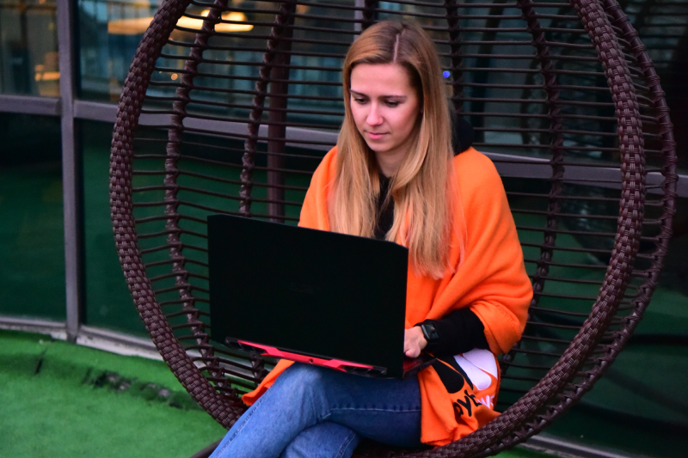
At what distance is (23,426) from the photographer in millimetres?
2336

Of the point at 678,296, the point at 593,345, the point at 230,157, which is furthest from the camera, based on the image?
the point at 230,157

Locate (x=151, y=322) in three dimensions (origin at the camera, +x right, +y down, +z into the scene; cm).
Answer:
(-46, 22, 171)

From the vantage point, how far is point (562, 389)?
4.56ft

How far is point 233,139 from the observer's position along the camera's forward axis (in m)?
2.71

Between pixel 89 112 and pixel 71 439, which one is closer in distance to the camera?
pixel 71 439

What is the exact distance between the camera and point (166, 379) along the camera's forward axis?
262 centimetres

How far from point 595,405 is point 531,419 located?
89 centimetres

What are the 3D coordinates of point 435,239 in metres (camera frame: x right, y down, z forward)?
(0.20, 0.02, 1.52)

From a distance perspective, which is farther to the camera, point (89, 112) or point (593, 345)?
point (89, 112)

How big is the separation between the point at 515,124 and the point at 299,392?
3.97 ft

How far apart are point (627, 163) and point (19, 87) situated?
8.25ft

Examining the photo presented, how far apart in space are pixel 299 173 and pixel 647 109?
3.50ft

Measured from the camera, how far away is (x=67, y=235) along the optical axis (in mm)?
2920

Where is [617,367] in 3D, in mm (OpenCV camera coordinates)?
(844, 426, 2191)

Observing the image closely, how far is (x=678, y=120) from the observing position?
198 cm

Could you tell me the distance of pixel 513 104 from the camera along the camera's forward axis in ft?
7.38

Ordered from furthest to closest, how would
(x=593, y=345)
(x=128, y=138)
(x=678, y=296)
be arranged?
1. (x=678, y=296)
2. (x=128, y=138)
3. (x=593, y=345)

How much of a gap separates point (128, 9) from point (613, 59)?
6.69ft

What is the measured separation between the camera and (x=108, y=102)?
111 inches

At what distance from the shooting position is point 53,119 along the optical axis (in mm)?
2893

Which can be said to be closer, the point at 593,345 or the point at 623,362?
the point at 593,345

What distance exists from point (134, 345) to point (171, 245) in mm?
1168
